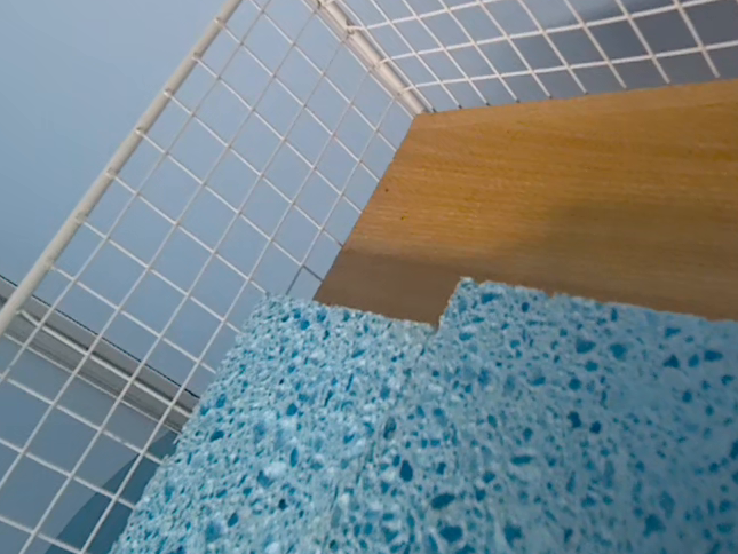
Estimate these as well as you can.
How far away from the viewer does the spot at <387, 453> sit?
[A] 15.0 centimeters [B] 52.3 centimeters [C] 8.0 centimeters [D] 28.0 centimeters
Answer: [A]
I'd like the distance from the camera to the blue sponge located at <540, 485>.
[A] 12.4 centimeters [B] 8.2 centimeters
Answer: [A]
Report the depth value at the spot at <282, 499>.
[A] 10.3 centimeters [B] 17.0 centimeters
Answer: [B]
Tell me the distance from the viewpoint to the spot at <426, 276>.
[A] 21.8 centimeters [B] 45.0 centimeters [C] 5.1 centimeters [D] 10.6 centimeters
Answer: [A]
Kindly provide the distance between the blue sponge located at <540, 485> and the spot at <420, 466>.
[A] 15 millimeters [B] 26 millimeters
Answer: [B]
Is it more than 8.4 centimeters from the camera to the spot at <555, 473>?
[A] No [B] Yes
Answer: [B]
